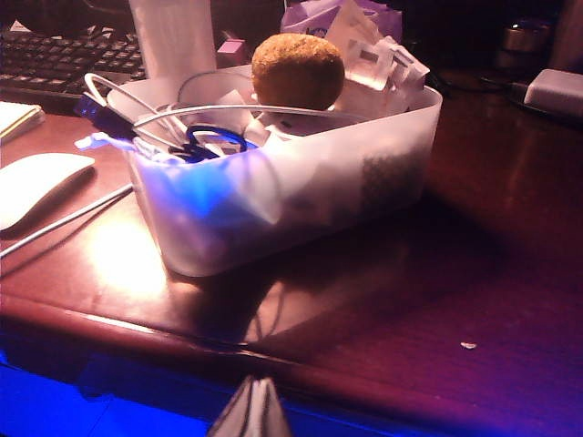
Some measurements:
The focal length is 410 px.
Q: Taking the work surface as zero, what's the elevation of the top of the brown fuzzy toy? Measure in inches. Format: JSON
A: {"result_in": 4.6}
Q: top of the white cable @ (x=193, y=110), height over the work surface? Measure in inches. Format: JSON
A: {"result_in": 3.6}
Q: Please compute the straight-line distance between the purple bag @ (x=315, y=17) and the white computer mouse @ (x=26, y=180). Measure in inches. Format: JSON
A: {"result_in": 15.1}
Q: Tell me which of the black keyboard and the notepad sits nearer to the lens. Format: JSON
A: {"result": "notepad"}
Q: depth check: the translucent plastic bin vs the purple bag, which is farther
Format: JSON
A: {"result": "purple bag"}
